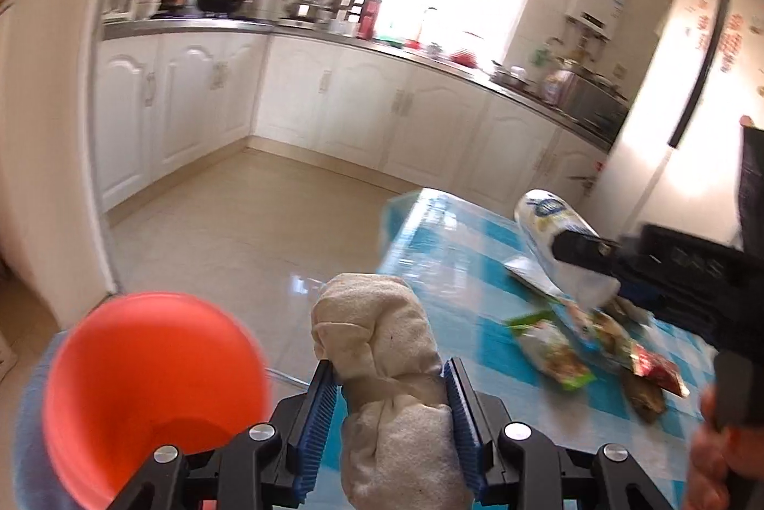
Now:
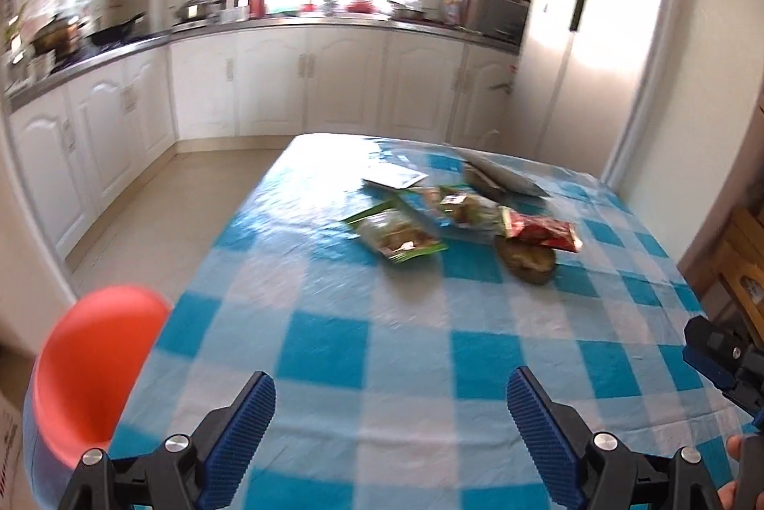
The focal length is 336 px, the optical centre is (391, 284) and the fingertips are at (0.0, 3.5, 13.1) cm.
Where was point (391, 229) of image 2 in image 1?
[556, 348]
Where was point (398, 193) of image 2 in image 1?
[547, 299]
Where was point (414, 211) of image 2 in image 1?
[566, 328]
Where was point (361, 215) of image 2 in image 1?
[522, 321]
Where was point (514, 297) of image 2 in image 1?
[635, 435]
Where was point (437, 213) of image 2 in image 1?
[581, 334]
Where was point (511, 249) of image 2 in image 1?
[639, 387]
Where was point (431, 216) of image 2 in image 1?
[578, 337]
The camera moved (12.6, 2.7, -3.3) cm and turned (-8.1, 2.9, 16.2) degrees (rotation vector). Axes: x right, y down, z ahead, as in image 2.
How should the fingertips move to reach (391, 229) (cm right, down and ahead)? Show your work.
Match in image 1: (556, 348)
Lens distortion: too large to triangulate
Depth by eye ≈ 28.8 cm
Right of the camera = (x − centre x) × depth / focal length = (391 − 391) × 28.8 / 336 = 0.0 cm
Down from the camera = (y − centre y) × depth / focal length = (229 − 284) × 28.8 / 336 = -4.7 cm
From the fingertips = (right, down, depth) − fingertips = (0.0, -4.7, 28.8) − (0.0, 3.5, 13.1) = (0.0, -8.2, 15.7) cm
Would closing now pinch that exact spot? no
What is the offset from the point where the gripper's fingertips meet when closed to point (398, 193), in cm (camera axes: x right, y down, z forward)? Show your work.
Match in image 1: (547, 299)
Lens distortion: too large to triangulate
Depth by eye ≈ 35.6 cm
Right of the camera ≈ 0.8 cm
Down from the camera ≈ -9.9 cm
From the fingertips = (right, down, depth) − fingertips = (0.8, -9.9, 35.6) − (0.0, 3.5, 13.1) = (0.8, -13.4, 22.5) cm
Would closing now pinch that exact spot? no
